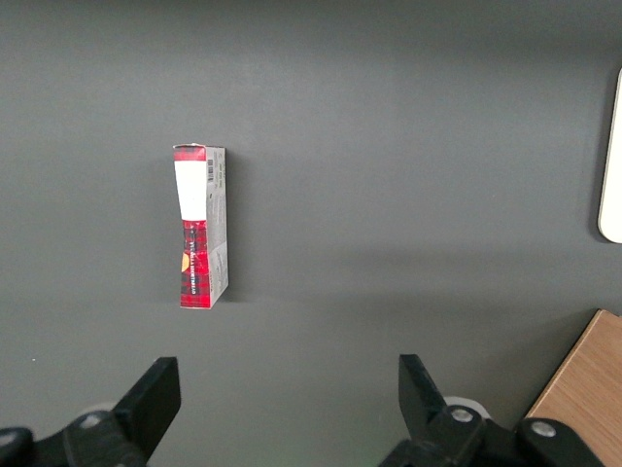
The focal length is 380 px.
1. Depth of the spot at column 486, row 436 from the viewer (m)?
It's 0.095 m away.
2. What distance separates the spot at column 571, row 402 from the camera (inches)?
It's roughly 21.7 in from the lens.
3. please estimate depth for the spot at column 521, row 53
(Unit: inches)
Depth: 19.7 in.
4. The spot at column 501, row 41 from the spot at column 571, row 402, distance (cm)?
Close to 52.2 cm.
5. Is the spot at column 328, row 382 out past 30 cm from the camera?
Yes
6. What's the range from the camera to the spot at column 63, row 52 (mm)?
About 501 mm from the camera.
